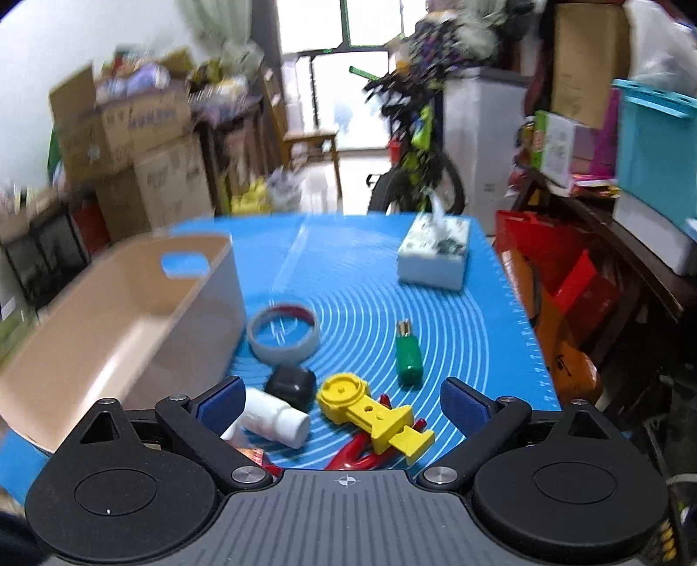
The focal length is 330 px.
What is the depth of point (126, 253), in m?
0.357
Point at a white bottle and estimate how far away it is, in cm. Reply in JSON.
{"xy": [276, 418], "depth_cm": 24.8}
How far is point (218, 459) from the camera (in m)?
0.063
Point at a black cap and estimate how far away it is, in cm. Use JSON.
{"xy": [290, 385], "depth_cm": 28.9}
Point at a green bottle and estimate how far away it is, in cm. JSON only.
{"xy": [408, 355], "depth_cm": 30.8}
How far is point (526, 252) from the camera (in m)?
0.933
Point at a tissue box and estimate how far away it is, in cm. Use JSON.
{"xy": [435, 252], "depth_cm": 40.0}
